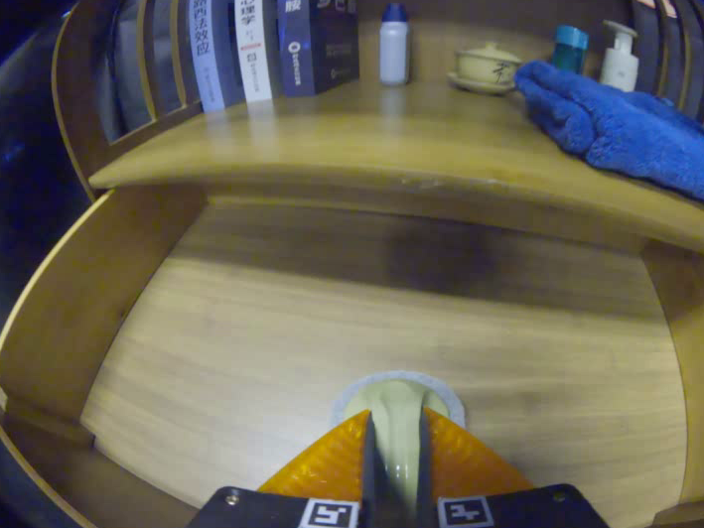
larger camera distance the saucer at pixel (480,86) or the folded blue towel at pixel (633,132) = The saucer.
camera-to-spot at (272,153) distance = 17.6 cm.
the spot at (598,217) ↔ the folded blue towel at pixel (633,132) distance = 7.3 cm.
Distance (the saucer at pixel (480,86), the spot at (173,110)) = 33.6 cm.
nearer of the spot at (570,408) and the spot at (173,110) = The spot at (570,408).
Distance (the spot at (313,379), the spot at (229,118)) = 27.1 cm.
